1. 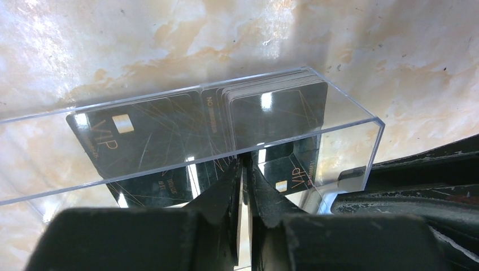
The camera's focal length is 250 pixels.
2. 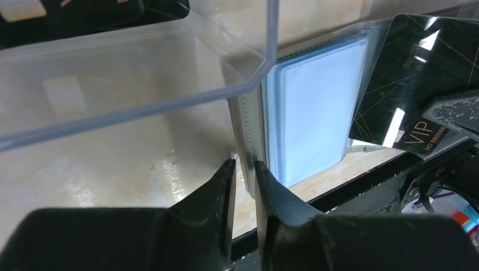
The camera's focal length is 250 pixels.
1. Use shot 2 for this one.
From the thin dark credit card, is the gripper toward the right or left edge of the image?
left
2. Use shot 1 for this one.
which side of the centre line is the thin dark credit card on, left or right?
left
